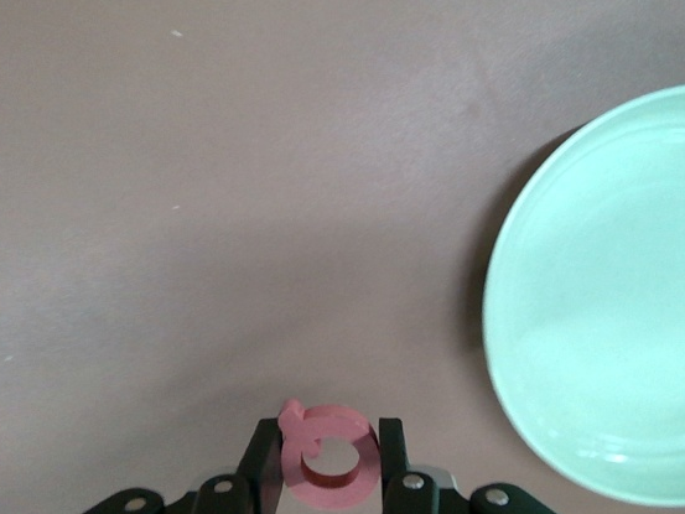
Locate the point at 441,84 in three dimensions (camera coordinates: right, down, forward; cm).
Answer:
(4.7, -8.2, 22.8)

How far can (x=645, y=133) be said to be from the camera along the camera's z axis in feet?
0.728

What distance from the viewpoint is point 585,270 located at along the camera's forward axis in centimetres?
23.3

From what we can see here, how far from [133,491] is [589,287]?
8.48 inches

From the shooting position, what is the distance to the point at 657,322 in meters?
0.236

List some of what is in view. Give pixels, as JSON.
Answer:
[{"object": "pink ring-shaped letter", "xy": [323, 462]}]

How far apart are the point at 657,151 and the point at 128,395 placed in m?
0.291

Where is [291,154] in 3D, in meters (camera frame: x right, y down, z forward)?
(-0.024, -0.049, 0.233)

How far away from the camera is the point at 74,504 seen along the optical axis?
0.843 ft

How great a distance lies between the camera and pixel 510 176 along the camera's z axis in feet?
0.761

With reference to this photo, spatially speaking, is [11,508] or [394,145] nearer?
[394,145]

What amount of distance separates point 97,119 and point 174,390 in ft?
0.455

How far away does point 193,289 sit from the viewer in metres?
0.242

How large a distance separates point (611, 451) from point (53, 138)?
0.318 m

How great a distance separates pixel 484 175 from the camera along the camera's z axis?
232 mm

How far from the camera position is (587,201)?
0.229m
